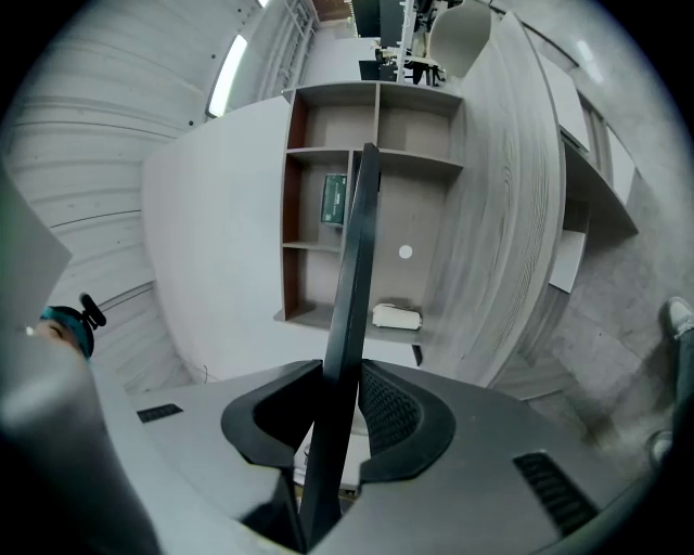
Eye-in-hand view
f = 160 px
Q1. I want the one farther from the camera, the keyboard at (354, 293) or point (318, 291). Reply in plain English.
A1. As for the keyboard at (354, 293) and point (318, 291), the farther away is point (318, 291).

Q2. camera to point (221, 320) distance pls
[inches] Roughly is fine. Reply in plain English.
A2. The range from the camera to point (221, 320) is 25 inches.

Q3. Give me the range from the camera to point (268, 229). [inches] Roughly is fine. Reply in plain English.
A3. The depth of point (268, 229) is 19 inches.

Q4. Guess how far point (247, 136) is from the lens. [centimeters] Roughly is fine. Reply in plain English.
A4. The camera is separated from point (247, 136) by 41 centimeters.

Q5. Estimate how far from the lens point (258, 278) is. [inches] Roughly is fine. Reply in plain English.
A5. Point (258, 278) sits 21 inches from the camera.

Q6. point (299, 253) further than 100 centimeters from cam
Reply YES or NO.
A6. NO

